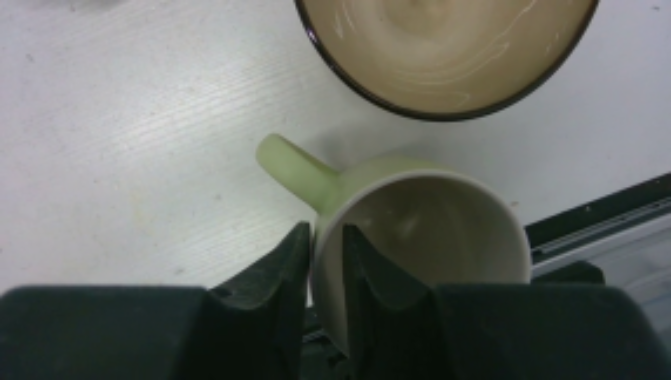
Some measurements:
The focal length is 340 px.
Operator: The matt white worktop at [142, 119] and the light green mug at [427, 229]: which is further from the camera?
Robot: matt white worktop
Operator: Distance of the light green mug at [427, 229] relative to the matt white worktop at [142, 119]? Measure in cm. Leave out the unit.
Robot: 17.6
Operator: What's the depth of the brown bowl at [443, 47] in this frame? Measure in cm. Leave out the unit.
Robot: 19.0
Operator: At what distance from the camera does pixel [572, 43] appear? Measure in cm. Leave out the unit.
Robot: 14.2
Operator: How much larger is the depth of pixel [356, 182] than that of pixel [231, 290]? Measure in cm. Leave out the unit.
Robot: 5.0
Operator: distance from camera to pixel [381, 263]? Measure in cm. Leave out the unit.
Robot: 9.7
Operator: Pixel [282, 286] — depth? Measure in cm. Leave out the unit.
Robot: 7.8
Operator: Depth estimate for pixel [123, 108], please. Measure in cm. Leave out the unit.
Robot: 20.1
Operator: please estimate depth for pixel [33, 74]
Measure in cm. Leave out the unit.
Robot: 19.5
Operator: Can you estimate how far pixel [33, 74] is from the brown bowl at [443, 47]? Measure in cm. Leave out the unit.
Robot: 23.4
